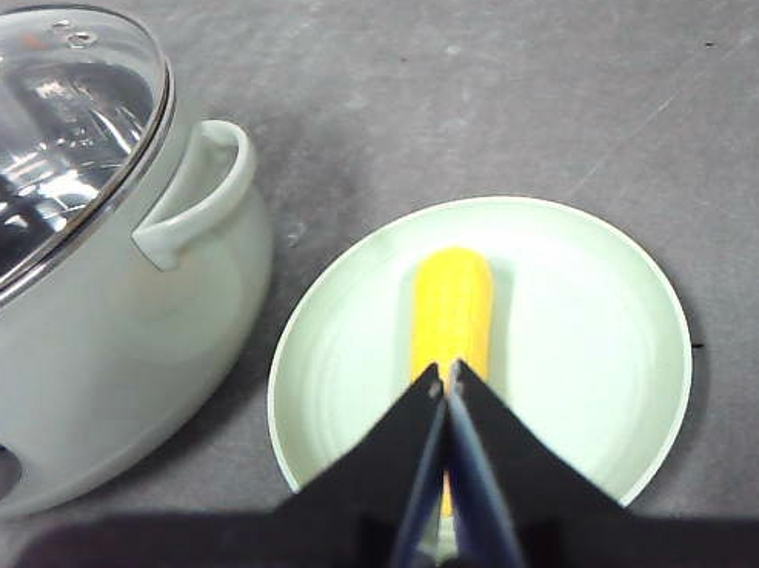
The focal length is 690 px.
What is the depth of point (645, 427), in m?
0.305
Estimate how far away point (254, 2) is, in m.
0.667
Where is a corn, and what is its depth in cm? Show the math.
Position in the image: (453, 302)
Endpoints: (414, 315), (488, 319)
Size in the image = √((488 - 414)² + (319 - 315)²) = 74 px
Actual size ≈ 3.6 cm
Distance from the camera = focal length × actual size / size in the image = 690 × 3.6 / 74 = 33.6 cm
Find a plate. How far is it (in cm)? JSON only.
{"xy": [590, 325], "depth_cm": 35.0}
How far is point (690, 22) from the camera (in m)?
0.504
